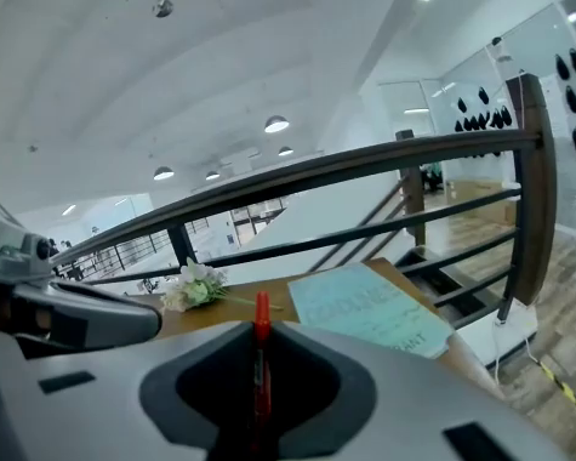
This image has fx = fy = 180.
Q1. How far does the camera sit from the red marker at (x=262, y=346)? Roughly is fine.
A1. It's roughly 0.10 m from the lens.

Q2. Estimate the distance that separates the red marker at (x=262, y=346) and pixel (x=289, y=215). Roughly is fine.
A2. Somewhere around 1.99 m.

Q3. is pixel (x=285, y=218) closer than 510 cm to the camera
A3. Yes

